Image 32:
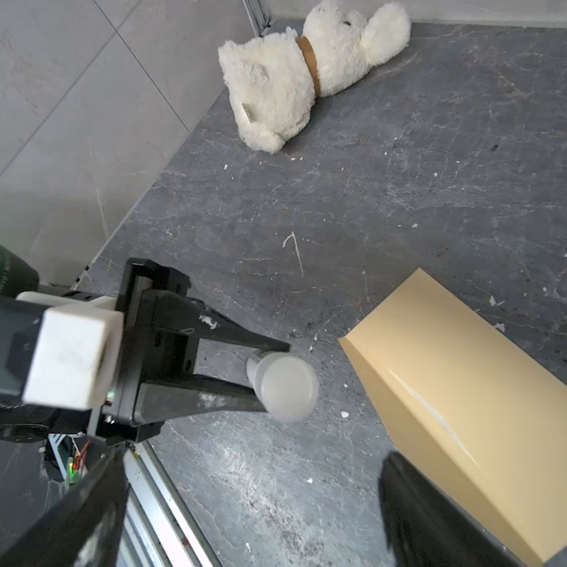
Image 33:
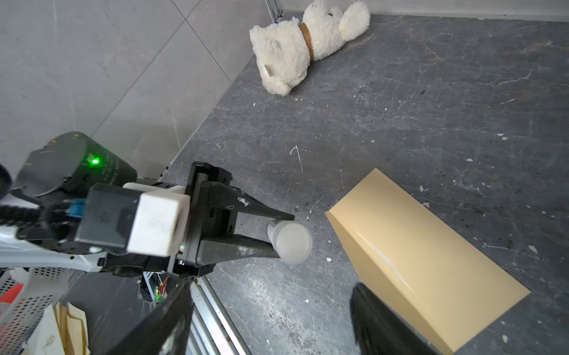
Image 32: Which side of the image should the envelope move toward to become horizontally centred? left
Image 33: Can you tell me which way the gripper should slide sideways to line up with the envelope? right
